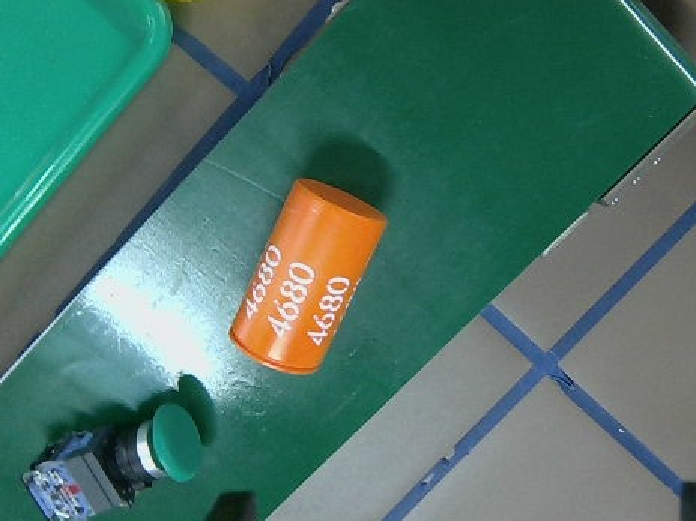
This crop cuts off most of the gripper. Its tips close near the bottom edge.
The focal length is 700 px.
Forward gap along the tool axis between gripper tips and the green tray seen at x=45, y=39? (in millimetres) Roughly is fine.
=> Approximately 237 millimeters.
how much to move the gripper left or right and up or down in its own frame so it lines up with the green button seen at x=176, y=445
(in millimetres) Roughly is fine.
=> Left: 130 millimeters / down: 60 millimeters.
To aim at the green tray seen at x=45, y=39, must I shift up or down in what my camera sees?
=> Up.
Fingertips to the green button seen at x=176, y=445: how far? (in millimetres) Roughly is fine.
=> Approximately 231 millimeters.
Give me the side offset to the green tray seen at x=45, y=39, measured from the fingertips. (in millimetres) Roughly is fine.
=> Left: 212 millimeters.
